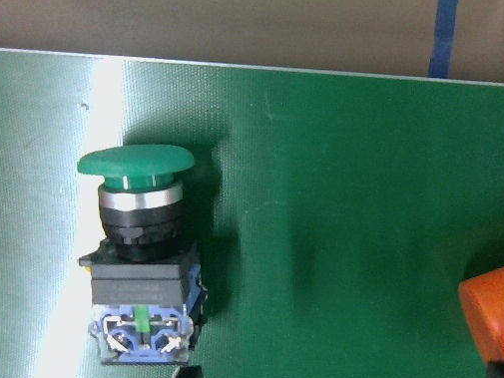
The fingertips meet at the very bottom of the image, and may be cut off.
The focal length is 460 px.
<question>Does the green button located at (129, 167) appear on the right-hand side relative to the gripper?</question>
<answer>no</answer>
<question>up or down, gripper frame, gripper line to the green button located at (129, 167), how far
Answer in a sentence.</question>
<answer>To bring the jaws onto the green button located at (129, 167) vertically in the wrist view, the gripper should travel 7.1 centimeters up.</answer>
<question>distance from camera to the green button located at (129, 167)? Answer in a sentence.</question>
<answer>In this image, the depth of the green button located at (129, 167) is roughly 15.3 centimeters.</answer>
